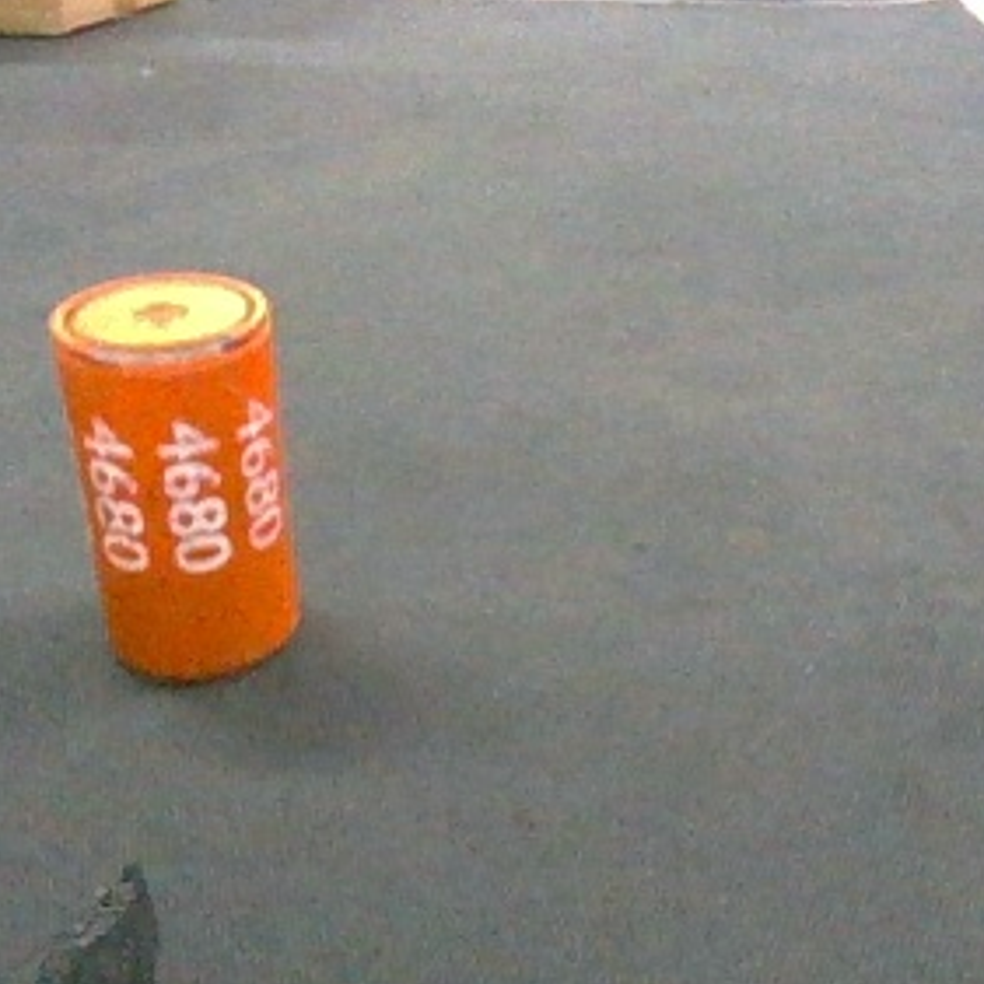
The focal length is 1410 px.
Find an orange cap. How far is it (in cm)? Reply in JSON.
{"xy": [173, 477], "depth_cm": 31.0}
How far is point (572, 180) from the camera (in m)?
0.773
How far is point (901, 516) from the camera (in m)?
0.422
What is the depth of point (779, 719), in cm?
32.8
